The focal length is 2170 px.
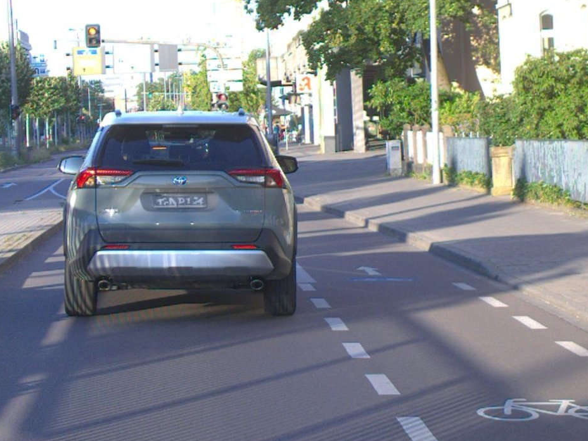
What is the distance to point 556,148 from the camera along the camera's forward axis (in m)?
36.1

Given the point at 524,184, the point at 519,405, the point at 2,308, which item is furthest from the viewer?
the point at 524,184

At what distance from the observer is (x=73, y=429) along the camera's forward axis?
11561 millimetres

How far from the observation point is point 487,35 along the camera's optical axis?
69819mm

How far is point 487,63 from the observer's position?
2750 inches

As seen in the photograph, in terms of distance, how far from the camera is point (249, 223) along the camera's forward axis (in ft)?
52.8

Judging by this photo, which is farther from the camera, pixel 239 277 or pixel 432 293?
pixel 432 293

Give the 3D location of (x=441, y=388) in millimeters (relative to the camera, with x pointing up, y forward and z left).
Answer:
(-1012, 13249, -894)

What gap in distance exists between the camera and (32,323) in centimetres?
1764

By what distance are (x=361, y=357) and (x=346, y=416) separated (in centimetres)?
316

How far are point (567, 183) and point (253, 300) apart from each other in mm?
18981

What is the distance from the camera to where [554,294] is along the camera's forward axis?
791 inches

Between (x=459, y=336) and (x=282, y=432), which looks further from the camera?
(x=459, y=336)

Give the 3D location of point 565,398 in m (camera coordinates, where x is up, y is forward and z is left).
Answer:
(-1.02, 12.70, -1.57)

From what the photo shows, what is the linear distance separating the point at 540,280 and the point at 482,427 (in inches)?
422

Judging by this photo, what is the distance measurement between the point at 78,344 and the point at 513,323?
3779 mm

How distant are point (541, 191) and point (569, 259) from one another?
529 inches

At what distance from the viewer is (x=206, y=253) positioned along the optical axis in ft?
53.1

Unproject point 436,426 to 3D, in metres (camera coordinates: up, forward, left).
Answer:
(-1.08, 11.55, -0.75)

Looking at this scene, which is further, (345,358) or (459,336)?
(459,336)

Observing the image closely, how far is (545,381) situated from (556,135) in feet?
77.1

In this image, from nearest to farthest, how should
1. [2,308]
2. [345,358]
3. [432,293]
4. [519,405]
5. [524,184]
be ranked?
[519,405], [345,358], [2,308], [432,293], [524,184]

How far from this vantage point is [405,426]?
37.9 feet
